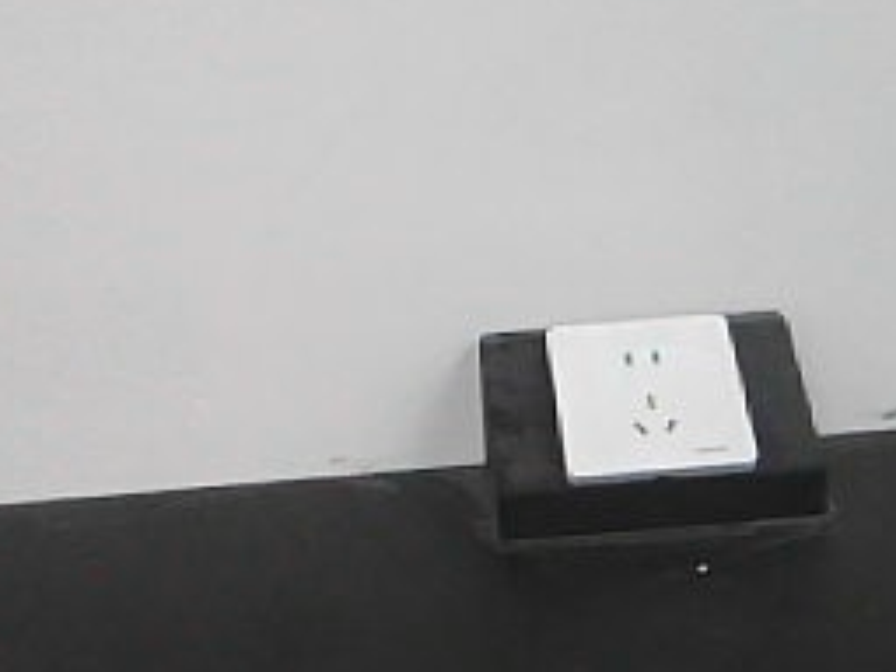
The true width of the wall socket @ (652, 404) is 8.5 centimetres.
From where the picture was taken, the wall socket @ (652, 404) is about 77.9 centimetres away.
